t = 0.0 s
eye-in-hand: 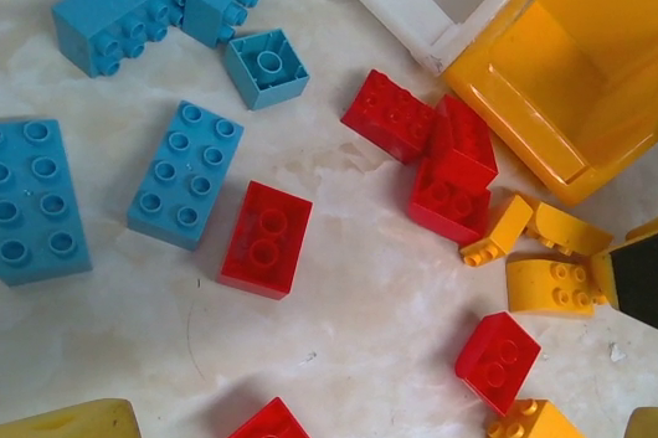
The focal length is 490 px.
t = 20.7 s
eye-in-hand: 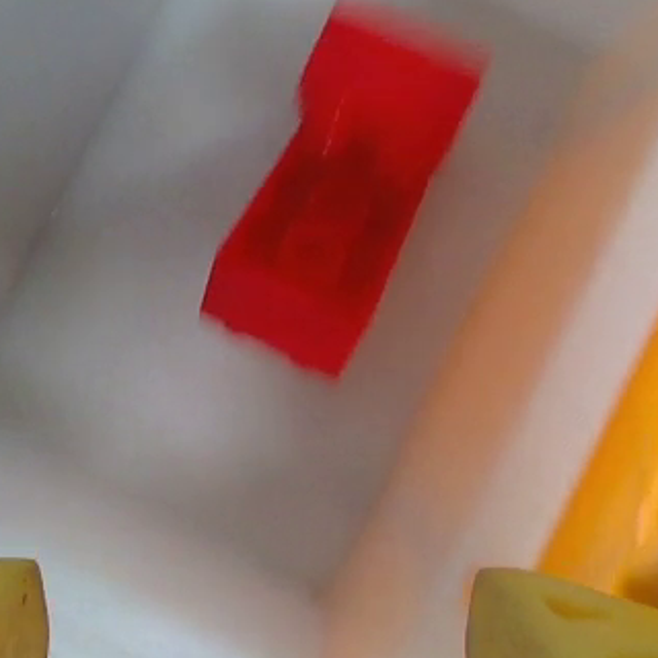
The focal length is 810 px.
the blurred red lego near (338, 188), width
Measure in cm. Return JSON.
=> {"value_cm": 3.1}
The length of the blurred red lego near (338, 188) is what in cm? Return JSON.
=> {"value_cm": 6.9}
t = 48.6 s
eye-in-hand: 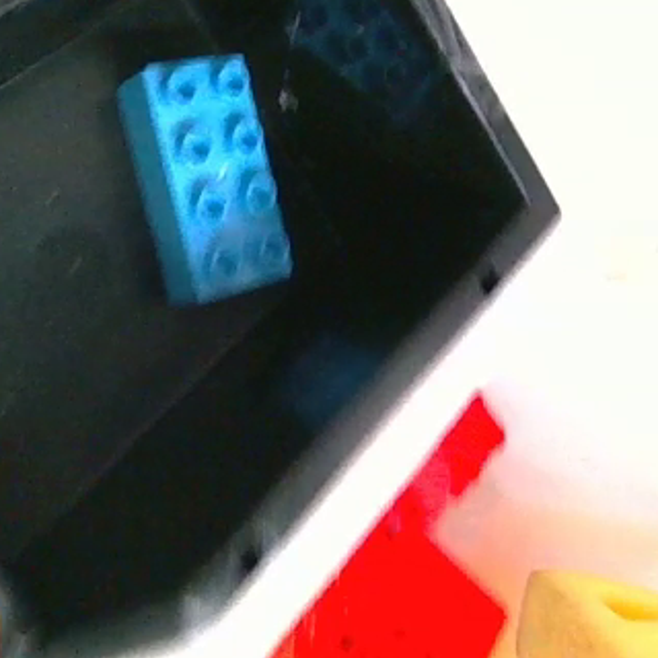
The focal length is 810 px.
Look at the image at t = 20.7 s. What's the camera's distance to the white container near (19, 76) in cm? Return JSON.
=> {"value_cm": 15.0}
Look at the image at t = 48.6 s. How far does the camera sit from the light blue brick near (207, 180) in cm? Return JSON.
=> {"value_cm": 22.2}
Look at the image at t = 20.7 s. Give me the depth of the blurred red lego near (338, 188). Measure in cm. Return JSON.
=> {"value_cm": 16.5}
